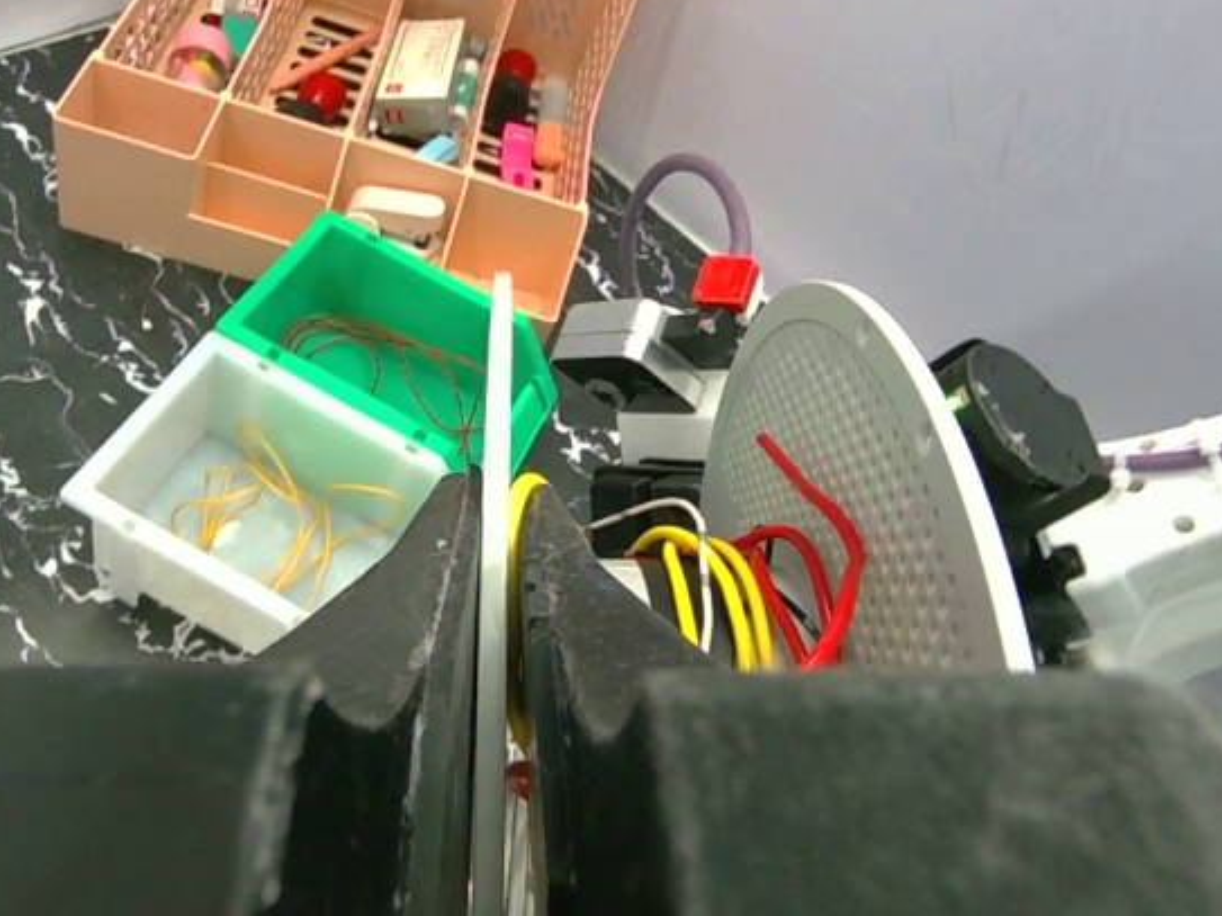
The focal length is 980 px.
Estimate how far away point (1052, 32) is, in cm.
61.3
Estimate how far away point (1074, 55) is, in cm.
61.1
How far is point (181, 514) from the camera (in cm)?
52.7
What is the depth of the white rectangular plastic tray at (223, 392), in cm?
48.1
